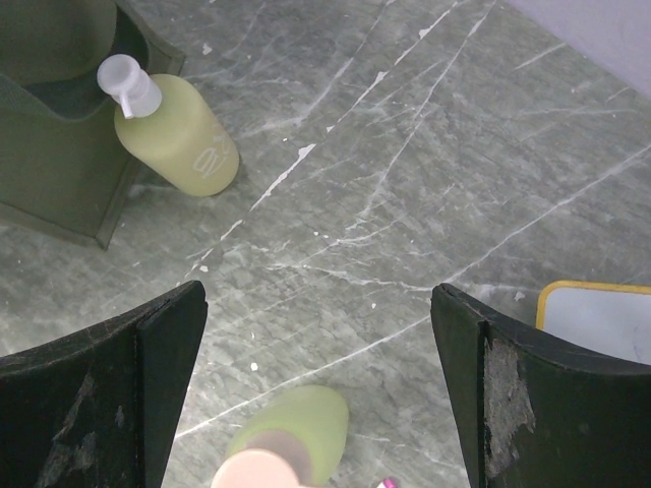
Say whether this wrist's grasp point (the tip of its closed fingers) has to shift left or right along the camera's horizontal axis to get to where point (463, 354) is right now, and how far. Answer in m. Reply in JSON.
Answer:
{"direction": "right", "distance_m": 0.041}

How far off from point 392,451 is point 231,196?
29.8cm

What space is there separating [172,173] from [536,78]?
38.9 cm

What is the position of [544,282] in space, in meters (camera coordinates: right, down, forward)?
(0.206, 0.040, 0.386)

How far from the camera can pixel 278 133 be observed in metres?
0.439

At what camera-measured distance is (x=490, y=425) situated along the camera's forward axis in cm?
9.6

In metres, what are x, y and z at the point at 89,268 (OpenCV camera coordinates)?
(-0.261, 0.030, 0.423)

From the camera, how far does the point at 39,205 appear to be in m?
0.355

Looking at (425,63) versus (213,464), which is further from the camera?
(425,63)

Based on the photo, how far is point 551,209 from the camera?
0.400m

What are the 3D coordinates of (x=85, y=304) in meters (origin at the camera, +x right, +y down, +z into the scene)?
(-0.259, 0.066, 0.416)

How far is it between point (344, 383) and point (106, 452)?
1.047ft

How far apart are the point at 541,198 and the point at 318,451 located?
321 mm

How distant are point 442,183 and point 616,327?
19.7 centimetres

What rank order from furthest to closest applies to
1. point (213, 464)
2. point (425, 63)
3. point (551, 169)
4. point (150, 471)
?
point (425, 63), point (551, 169), point (213, 464), point (150, 471)

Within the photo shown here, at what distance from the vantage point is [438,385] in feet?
1.229

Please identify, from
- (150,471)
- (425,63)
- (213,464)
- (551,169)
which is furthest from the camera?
(425,63)

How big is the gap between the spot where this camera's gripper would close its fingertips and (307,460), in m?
0.137

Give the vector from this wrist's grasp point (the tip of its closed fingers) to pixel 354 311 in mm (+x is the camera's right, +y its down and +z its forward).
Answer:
(24, 52, 245)

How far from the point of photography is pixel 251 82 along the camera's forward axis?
0.454m

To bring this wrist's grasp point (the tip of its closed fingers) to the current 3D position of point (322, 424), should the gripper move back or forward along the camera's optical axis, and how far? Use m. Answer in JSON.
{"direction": "forward", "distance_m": 0.121}

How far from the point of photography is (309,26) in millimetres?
463

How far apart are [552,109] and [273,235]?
12.78 inches

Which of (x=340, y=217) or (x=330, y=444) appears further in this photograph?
(x=340, y=217)

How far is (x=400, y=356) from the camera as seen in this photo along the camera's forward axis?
0.383m

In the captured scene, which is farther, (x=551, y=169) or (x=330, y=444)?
(x=551, y=169)

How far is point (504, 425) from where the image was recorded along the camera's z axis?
90 millimetres
